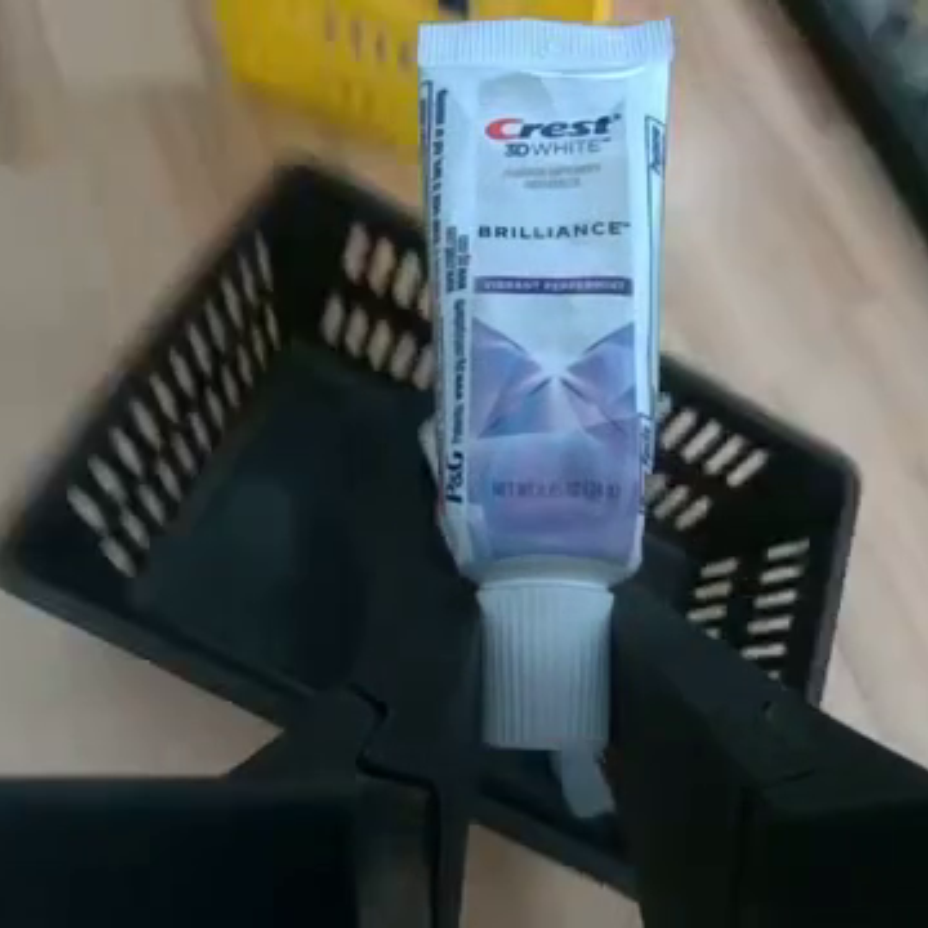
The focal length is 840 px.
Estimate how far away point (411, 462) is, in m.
0.226
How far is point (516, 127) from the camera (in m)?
0.096
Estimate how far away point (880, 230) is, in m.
0.326
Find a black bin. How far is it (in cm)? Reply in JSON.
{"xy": [174, 532], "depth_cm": 19.1}
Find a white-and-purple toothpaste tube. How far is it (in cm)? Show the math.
Pixel: (545, 91)
Opposite edges: (442, 385), (656, 385)
Size in pixels = 656 − 442 = 214 px
True size ≈ 2.5 cm
Depth = focal length × true size ÷ size in pixels = 840 × 2.5 ÷ 214 = 9.8 cm
